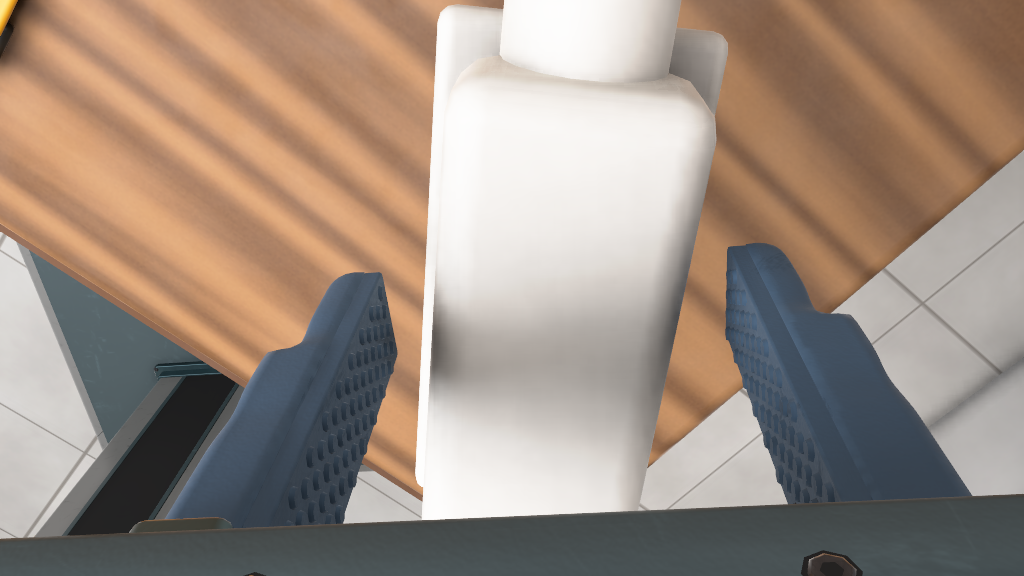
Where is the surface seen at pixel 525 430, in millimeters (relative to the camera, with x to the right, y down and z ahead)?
(3, 29, 162)

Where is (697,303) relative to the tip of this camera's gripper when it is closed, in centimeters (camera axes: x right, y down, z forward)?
(8.4, 0.5, 24.1)

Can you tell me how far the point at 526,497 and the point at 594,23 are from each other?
0.312ft

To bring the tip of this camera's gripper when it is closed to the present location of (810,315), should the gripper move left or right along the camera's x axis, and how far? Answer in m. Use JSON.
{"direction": "right", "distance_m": 0.038}

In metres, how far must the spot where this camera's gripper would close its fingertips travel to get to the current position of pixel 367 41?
0.233

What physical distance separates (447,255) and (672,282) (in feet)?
0.135

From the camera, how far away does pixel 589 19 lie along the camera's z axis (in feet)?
0.439

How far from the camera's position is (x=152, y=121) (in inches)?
14.86

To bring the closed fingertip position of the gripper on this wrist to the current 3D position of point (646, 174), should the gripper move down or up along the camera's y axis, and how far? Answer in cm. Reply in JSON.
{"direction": "up", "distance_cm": 2.2}

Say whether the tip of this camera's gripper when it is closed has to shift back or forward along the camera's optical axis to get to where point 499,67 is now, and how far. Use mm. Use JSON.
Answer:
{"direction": "back", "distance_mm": 23}

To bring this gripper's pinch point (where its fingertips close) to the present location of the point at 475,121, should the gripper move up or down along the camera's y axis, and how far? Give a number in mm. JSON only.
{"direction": "up", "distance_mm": 31}

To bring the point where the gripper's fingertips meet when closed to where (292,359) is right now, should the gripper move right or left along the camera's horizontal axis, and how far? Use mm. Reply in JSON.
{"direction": "left", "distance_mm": 45}

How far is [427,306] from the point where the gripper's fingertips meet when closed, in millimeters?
47

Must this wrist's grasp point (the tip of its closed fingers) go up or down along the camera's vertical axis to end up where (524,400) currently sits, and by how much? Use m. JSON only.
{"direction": "down", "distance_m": 0.019}

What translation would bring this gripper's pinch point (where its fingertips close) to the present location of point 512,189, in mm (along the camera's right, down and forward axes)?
(-9, -20, -24)

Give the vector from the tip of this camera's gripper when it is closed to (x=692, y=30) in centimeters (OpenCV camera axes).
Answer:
(2.9, -5.7, 0.6)

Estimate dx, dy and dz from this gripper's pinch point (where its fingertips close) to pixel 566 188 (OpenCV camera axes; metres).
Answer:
(0.001, -0.020, -0.025)

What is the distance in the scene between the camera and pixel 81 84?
371mm

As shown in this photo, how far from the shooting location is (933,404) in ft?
4.473
